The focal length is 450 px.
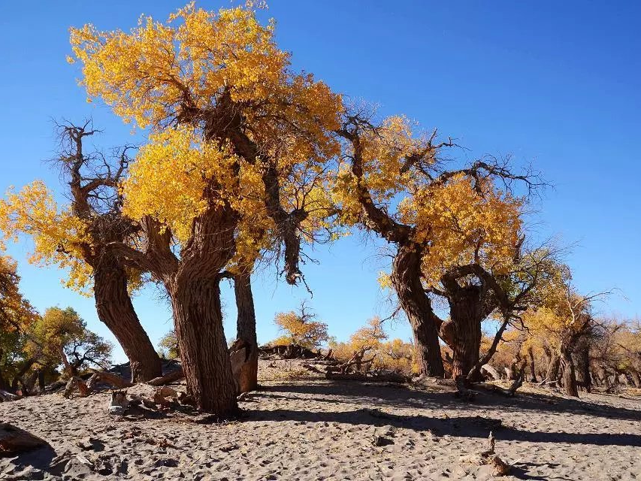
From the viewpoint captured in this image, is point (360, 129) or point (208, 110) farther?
point (360, 129)

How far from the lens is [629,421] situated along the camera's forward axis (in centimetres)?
1081

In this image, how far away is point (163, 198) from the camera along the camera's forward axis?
8684 mm

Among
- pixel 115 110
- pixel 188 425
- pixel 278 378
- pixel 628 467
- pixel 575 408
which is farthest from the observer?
pixel 278 378

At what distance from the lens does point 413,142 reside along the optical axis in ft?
49.3

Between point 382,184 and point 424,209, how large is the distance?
1.95 meters

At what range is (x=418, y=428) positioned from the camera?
27.3 ft

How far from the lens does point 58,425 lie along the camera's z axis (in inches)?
321

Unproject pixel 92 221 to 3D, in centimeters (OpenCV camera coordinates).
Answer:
(-662, -56, 1339)

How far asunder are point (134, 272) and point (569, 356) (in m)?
17.8

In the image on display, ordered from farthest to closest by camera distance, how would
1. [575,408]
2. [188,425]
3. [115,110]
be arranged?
1. [575,408]
2. [115,110]
3. [188,425]

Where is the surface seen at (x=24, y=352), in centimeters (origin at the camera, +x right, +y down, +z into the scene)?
(-2100, 798, 3285)

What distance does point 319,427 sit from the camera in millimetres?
8256

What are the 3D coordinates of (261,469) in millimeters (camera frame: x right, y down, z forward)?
(-777, 3050, 6048)

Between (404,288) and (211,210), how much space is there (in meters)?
7.51

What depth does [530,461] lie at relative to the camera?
6460 mm

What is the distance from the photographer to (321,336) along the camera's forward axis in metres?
40.1

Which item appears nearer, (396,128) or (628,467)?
(628,467)

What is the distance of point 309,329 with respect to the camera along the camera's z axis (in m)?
39.8

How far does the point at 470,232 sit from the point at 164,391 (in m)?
9.18

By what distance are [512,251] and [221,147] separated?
9367mm

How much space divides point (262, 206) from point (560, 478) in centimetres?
673

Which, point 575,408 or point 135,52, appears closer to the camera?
point 135,52
